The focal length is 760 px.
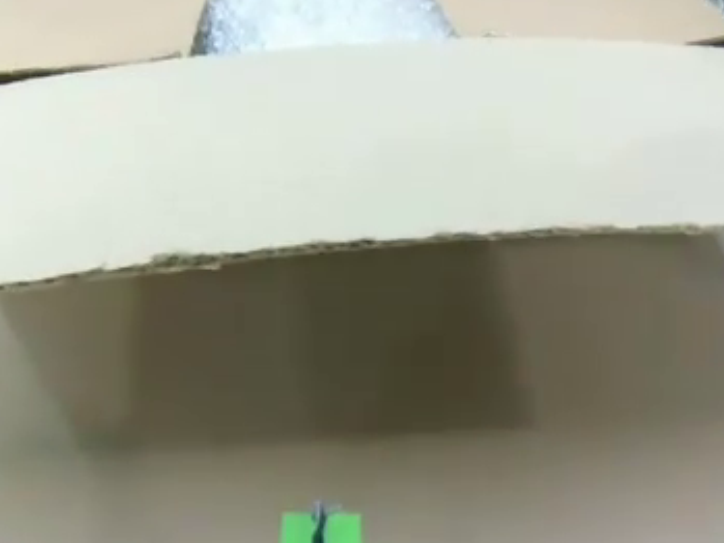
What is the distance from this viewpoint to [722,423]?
0.779 feet

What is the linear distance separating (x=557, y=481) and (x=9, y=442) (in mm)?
201

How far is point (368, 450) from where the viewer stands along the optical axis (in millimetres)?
245

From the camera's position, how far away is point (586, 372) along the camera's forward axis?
0.856ft

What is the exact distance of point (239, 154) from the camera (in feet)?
0.658

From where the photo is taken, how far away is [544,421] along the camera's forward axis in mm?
246

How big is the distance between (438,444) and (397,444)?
1.4cm

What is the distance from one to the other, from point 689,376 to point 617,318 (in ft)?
0.122

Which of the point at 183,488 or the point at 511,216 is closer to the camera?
the point at 511,216

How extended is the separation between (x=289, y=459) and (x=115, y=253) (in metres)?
0.107

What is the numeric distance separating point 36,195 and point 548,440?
0.176 m

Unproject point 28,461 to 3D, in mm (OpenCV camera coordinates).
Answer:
(-124, 70, 255)

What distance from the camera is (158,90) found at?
9.29 inches

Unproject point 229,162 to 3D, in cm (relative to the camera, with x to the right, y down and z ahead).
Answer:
(-3.5, -2.9, 19.8)

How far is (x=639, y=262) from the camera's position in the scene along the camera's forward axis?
29.9 centimetres

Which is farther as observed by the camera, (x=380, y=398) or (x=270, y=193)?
(x=380, y=398)

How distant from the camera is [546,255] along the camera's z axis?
0.308 metres

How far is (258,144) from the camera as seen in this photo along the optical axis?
8.07 inches

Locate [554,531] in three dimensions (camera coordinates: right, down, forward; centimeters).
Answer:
(6.1, 7.7, 21.6)

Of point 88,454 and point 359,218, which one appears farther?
point 88,454
